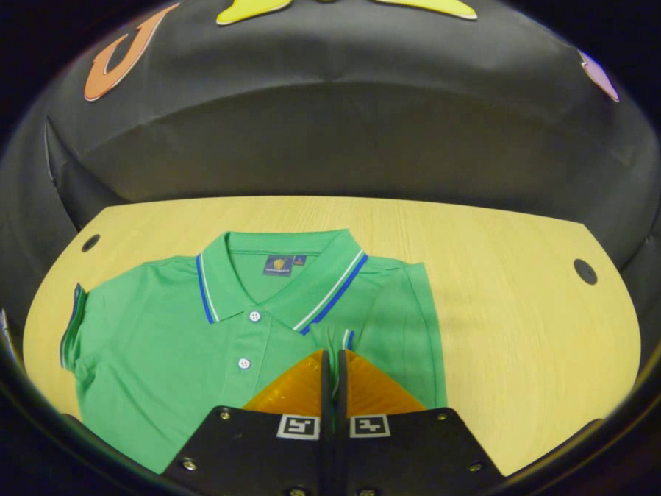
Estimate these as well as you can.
Query: Looking at this photo, what's the depth of the sleeve at 401,329? Reply in plain English.
Result: Depth: 174mm.
Query: I'm trying to tell which is farther from the camera, the surface at 415,191 or the wooden table at 522,335. Reply in plain English.
Result: Probably the surface at 415,191.
Query: Checking: how far is the green polo shirt at 168,350 from my camera right now? Reply in plain English.
Result: About 154mm from the camera.
Query: Range to the surface at 451,324? Reply in plain English.
Result: Somewhere near 175mm.
Query: What's the range from the camera to the surface at 453,300? Reply in plain English.
Result: Looks like 194mm.
Query: hey which is further back, the surface at 281,214 or the surface at 312,313
Reply in plain English.
Result: Looks like the surface at 281,214.
Query: For this image, determine the depth of the surface at 170,326. Reply in plain English.
Result: It's roughly 173mm from the lens.
